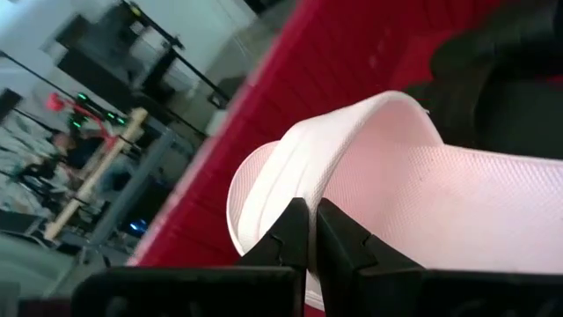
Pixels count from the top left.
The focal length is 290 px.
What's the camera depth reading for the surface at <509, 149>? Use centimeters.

28.0 cm

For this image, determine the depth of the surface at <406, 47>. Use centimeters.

48.0 cm

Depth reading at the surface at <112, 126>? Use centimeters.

275.0 cm

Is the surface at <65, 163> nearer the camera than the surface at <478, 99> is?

No

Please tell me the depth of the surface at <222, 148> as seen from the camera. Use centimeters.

28.3 cm

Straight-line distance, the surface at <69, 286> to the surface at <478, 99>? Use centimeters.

488.8 cm

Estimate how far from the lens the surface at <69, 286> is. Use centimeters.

371.6 cm

